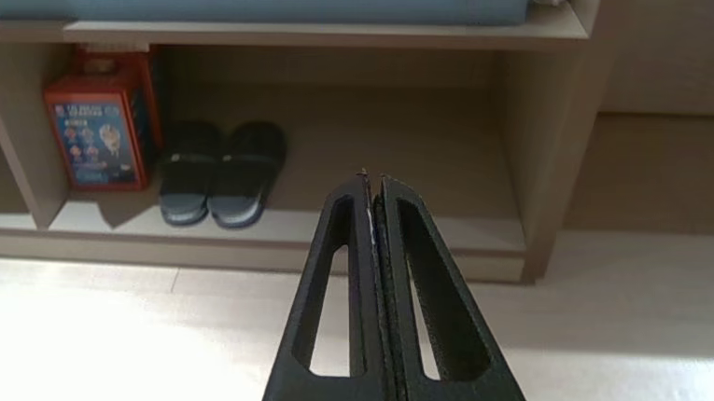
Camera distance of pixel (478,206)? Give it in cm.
104.7 cm.
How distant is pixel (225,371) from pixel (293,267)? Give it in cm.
21.0 cm.
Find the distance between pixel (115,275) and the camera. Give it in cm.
100.2 cm.
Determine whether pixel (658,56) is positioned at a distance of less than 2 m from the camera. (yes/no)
Yes.
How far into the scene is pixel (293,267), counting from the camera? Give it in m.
1.003 m.
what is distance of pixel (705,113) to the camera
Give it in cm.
138.5 cm.
